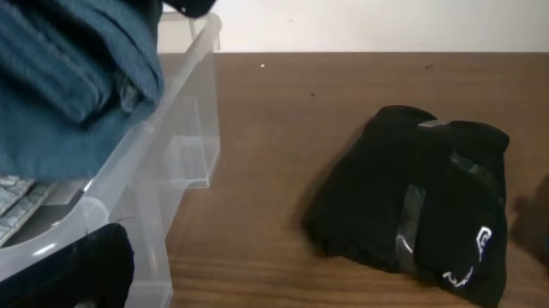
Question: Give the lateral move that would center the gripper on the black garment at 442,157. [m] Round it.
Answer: 0.09 meters right, approximately.

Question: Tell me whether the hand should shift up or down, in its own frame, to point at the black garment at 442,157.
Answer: Move the gripper down.

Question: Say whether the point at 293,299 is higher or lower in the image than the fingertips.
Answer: In the image, the point at 293,299 appears lower than the fingertips.

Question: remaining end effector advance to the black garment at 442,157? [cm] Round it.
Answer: Something like 19 centimeters.

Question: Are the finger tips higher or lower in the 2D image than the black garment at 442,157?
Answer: In the 2D image, the finger tips appear lower than the black garment at 442,157.

